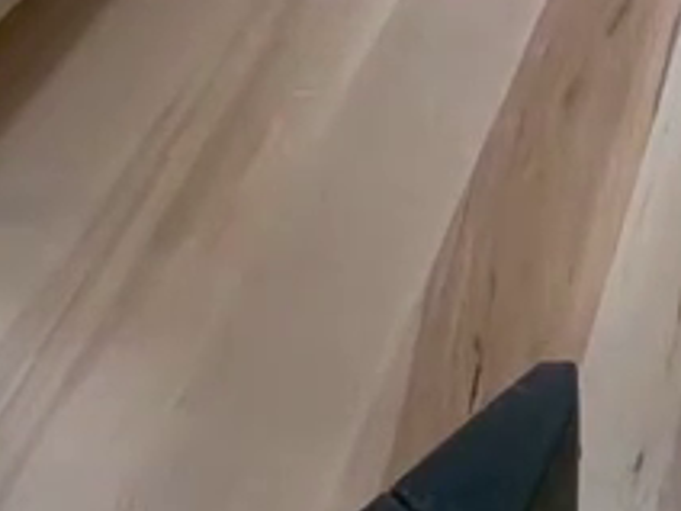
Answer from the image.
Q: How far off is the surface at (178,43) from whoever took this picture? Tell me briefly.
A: Depth: 32.5 centimetres.
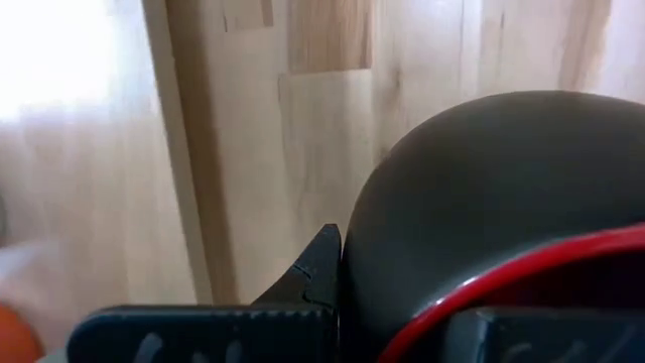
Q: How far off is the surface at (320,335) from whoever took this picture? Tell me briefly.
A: Depth: 3.6 centimetres.
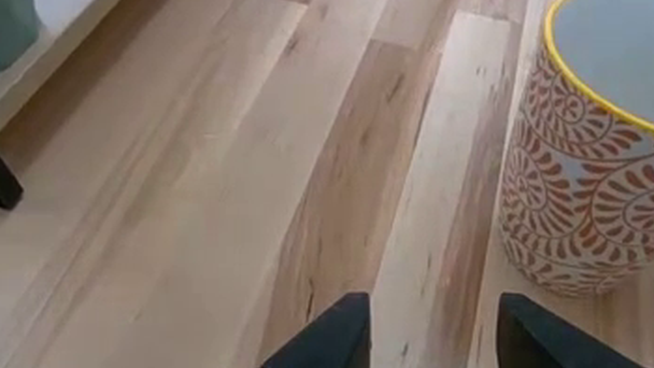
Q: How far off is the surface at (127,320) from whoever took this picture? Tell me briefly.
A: Depth: 24.2 centimetres.
